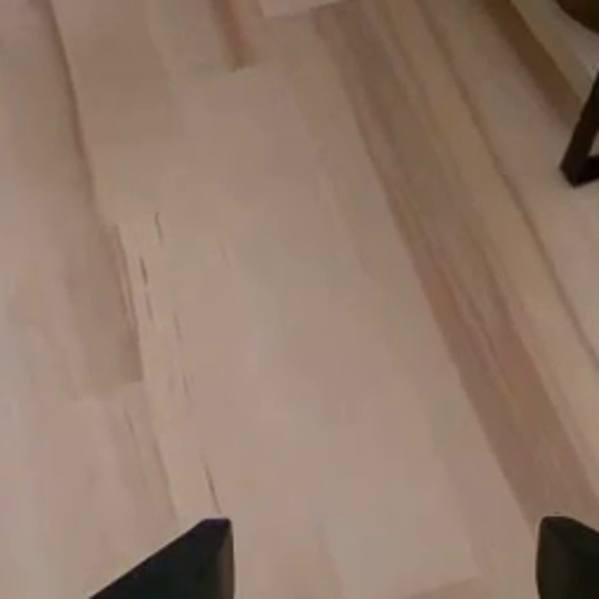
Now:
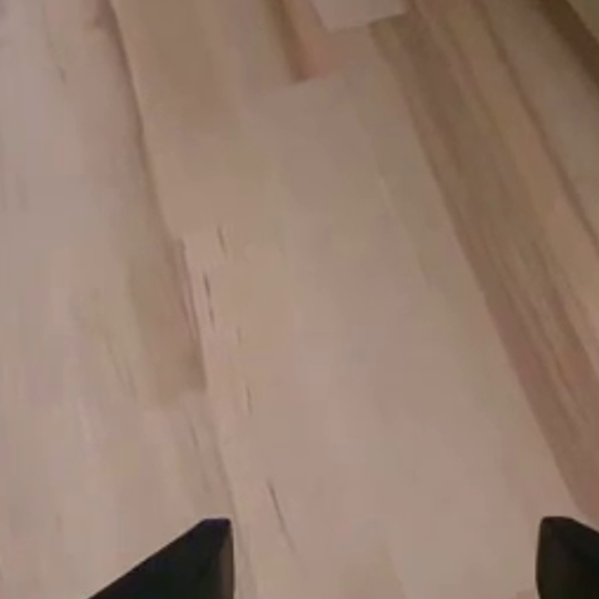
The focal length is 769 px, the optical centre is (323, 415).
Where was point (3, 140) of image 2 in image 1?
out of view
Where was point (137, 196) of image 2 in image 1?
[72, 181]
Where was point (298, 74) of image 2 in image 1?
[237, 60]
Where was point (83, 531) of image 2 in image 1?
[15, 523]
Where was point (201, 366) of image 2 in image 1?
[137, 354]
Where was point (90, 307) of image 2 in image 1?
[23, 294]
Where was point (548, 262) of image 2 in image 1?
[485, 251]
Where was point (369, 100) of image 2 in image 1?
[308, 87]
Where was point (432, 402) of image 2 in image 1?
[371, 389]
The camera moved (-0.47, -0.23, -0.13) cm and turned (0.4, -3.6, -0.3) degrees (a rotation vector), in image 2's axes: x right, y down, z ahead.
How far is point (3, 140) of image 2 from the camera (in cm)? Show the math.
In image 1: out of view, so can't triangulate
Depth by eye ≈ 34.6 cm
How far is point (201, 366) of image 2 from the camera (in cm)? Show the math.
In image 1: (137, 354)
Lens distortion: small
Corrected for the turn = (137, 354) rotated by (-0.4, 3.6, 0.3) degrees = (188, 359)
Shift in x = 188 - 201 = -13 px
Pixels from centre = 188 - 323 = -135 px
Depth = (focal length · move right - pixels from centre · move ahead) / shift = (769 · (-0.47) - (-135) · (-0.13)) / (-13) = (-361.43 - 17.55) / (-13) = -378.98 / (-13) = 29.2 cm
